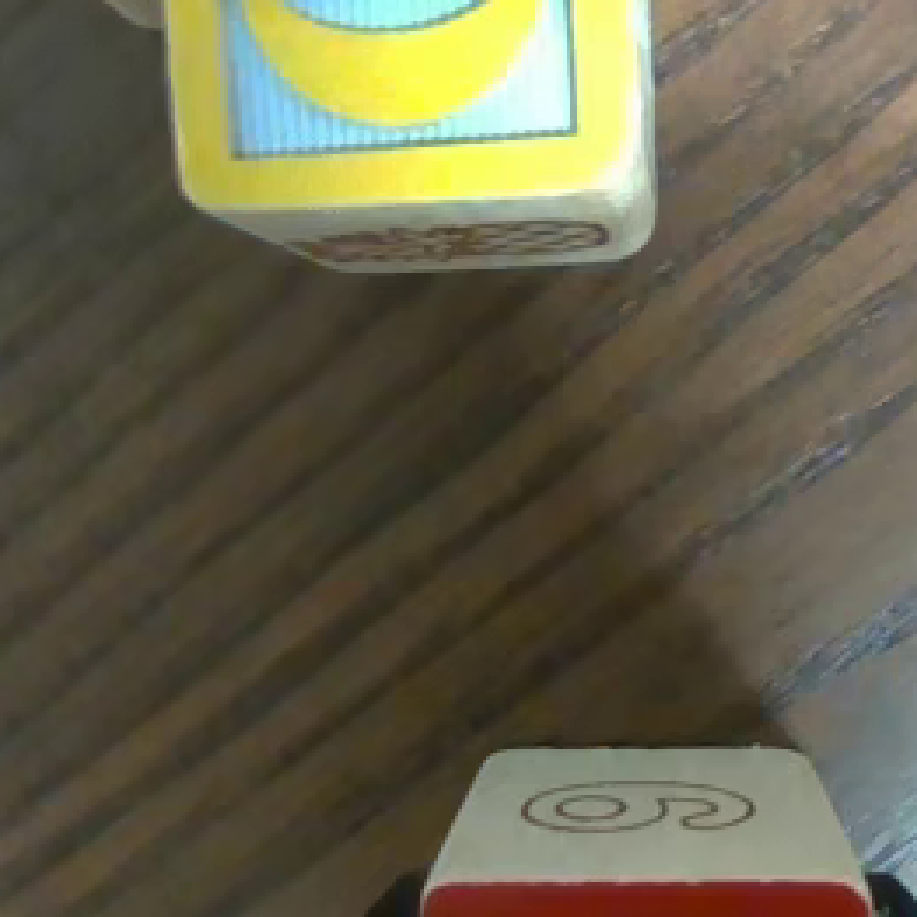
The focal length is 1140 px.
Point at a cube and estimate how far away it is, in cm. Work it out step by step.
Location: (404, 43)
Edges: (173, 91), (649, 91)
Size in pixels = 649 - 173 = 476 px
Physical size ≈ 3.0 cm
Depth = focal length × physical size / size in pixels = 1140 × 3.0 / 476 = 7.2 cm
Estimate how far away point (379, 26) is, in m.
0.07
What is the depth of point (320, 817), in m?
0.11
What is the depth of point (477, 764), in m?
0.11
